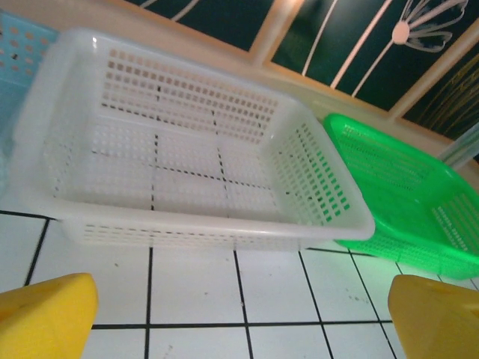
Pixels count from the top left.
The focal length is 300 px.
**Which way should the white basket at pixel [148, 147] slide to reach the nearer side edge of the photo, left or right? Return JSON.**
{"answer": "left"}

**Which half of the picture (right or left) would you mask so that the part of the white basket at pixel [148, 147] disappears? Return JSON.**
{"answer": "left"}

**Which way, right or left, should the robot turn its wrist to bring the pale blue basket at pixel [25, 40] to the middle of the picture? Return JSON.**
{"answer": "left"}

